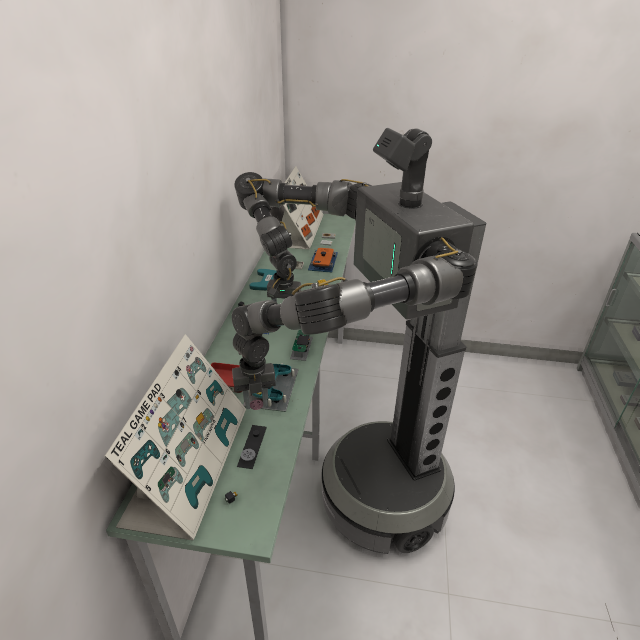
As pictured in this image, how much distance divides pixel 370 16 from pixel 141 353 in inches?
71.84

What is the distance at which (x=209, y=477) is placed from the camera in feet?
4.005

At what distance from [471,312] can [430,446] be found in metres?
1.242

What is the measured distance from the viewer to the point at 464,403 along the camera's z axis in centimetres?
269.5

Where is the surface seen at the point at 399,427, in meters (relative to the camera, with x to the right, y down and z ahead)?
(0.331, 0.447, 2.016)

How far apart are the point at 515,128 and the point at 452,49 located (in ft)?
1.546

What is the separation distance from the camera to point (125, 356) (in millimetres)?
1154

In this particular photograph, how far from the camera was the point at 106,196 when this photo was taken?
1.013 meters

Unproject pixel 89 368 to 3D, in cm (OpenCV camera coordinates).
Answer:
(-48.3, 10.2, 101.4)

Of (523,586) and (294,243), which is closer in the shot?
(523,586)

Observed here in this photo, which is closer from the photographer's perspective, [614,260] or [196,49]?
[196,49]

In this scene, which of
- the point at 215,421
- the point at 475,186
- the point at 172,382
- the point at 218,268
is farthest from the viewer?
the point at 475,186

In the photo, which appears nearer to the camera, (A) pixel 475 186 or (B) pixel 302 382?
(B) pixel 302 382

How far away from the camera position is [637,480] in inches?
85.33

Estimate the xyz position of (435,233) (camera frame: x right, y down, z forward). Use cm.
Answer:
(29.3, -22.0, 123.1)

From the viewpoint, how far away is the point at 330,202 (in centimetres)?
157.9

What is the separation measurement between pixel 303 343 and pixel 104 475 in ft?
2.491

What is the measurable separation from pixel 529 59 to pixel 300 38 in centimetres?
103.0

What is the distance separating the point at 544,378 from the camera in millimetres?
2872

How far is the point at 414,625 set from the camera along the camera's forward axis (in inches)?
69.38

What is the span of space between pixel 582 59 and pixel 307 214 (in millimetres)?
1388

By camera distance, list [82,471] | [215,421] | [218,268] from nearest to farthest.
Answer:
1. [82,471]
2. [215,421]
3. [218,268]

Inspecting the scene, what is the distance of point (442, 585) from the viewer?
1880mm
